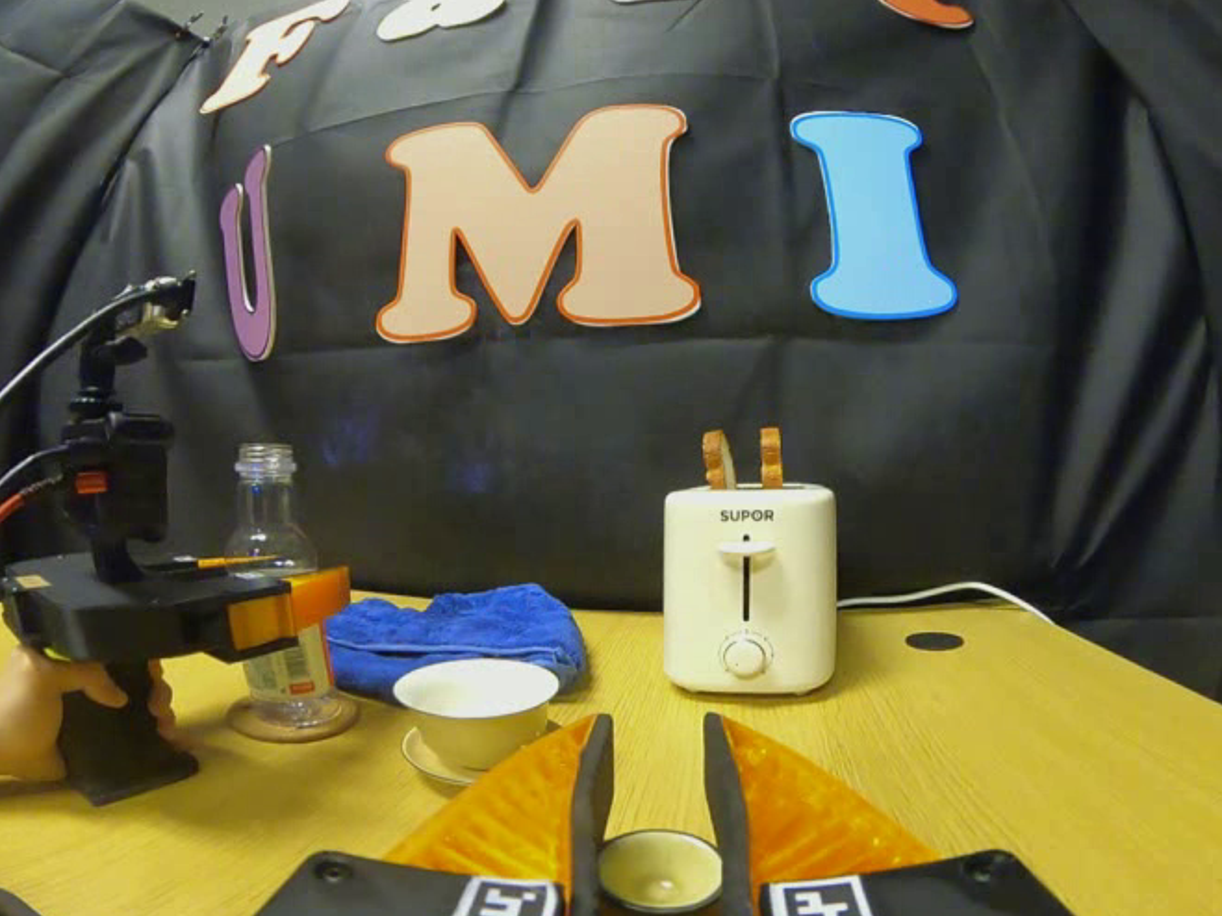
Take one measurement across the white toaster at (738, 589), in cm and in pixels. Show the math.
Physical size ≈ 12.7 cm
Edge pixels: (662, 589), (835, 589)
Size in the image = 835 - 662 = 173 px
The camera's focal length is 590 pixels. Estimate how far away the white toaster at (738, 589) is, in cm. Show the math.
Distance = focal length × physical size / size in the image = 590 × 12.7 / 173 = 43.3 cm
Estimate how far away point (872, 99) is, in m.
0.596
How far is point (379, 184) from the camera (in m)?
0.646
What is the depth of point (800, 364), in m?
0.624
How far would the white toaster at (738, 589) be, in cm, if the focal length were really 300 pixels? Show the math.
Distance = focal length × physical size / size in the image = 300 × 12.7 / 173 = 22.0 cm
